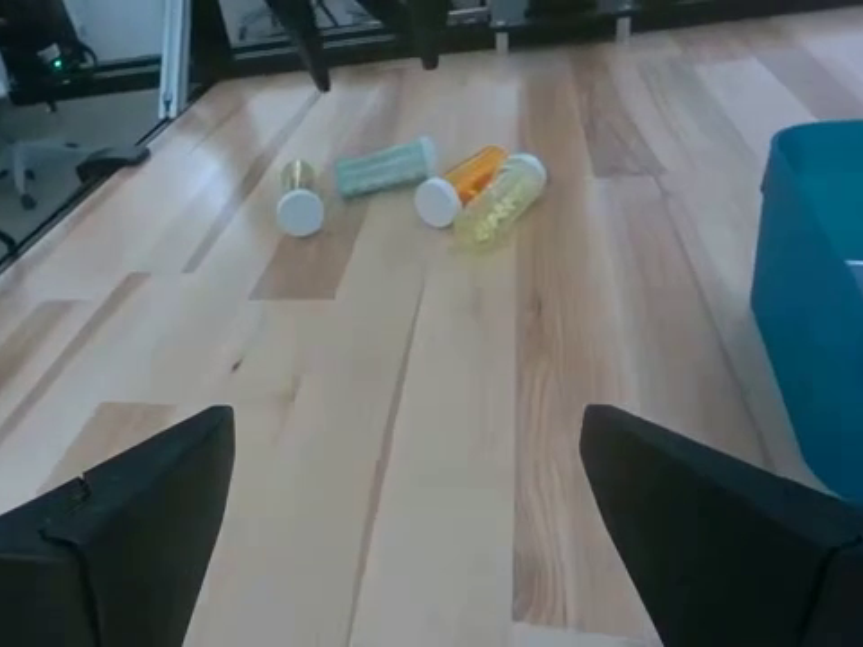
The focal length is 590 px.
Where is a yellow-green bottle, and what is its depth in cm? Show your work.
Position in the image: (482, 225)
Endpoints: (483, 188), (517, 218)
Apparent span = sqrt((517 - 483)^2 + (218 - 188)^2) = 45 px
Physical span: about 2.4 cm
Distance = focal length * physical span / apparent span = 590 * 2.4 / 45 = 31.5 cm
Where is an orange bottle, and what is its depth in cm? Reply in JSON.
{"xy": [446, 191], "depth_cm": 30.9}
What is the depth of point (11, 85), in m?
0.724
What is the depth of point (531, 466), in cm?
19.7
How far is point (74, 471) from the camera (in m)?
0.231
